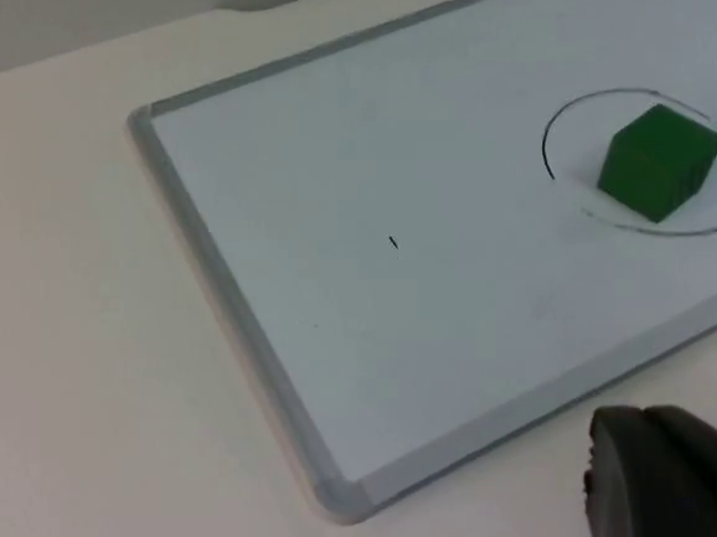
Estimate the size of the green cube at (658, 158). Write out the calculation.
Real size ~ 6.7 cm
Opposite edges: (633, 208), (682, 114)
Size in pixels = sqrt((682 - 633)**2 + (208 - 114)**2) = 106 px
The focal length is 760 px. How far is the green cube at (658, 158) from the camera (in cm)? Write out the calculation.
Distance from the camera = focal length * real size / size in pixels = 760 * 6.7 / 106 = 48.0 cm
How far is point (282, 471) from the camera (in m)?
0.412
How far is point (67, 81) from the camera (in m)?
0.666
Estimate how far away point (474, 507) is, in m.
0.392
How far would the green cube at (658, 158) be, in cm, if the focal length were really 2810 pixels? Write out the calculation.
Distance from the camera = focal length * real size / size in pixels = 2810 * 6.7 / 106 = 177.6 cm
